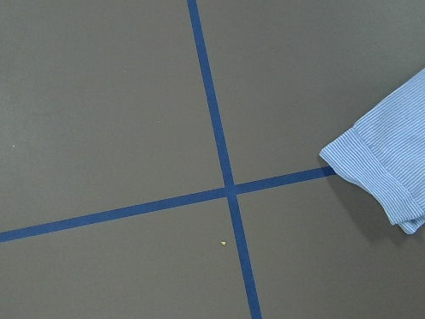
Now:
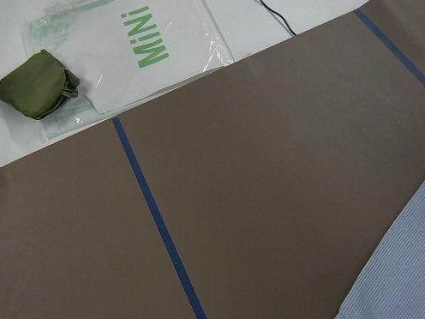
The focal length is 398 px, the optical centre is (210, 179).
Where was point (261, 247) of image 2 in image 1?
[293, 47]
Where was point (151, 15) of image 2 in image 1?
out of view
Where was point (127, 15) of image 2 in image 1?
out of view
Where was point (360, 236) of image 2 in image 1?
[402, 60]
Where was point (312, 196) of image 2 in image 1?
[364, 7]
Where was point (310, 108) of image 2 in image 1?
out of view
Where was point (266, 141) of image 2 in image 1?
out of view
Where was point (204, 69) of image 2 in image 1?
out of view
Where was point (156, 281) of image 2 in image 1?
[174, 55]
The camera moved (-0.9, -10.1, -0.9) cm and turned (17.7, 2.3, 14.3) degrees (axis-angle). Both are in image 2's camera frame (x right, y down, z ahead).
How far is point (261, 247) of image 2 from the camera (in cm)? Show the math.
Match in image 1: (293, 47)
Lens distortion: small
Without the rotation = (293, 47) rotated by (-17.7, -2.3, -14.3) degrees = (254, 161)
Parallax in y = 161 - 247 = -86 px
Pixels from centre = 161 - 179 = -18 px
Depth = (focal length * move down - pixels from centre * move ahead) / parallax = (398 * (-10.1) - (-18) * (-0.9)) / (-86) = (-4019.8 - 16.2) / (-86) = -4036 / (-86) = 46.9 cm
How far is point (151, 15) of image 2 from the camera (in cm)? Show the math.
Match in image 1: out of view, so can't triangulate
Depth by eye ≈ 79.5 cm
